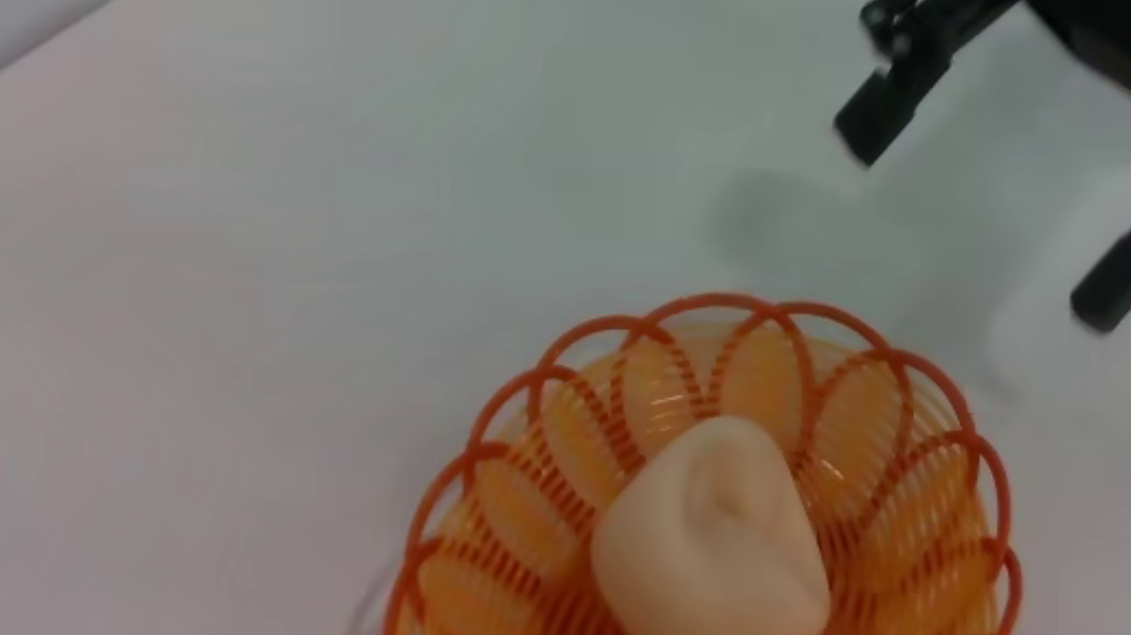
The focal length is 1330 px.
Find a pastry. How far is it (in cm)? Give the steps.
Pixel: (710, 548)
Opposite edges: (603, 596), (806, 518)
Size in pixels = √((806 - 603)² + (596 - 518)²) = 217 px
Physical size ≈ 4.9 cm
Distance from the camera = focal length · physical size / size in pixels = 1330 · 4.9 / 217 = 30.0 cm
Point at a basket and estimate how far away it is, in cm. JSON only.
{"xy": [482, 488], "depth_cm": 32.1}
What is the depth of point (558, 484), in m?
0.338
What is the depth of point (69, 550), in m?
0.334
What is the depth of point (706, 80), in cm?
53.8
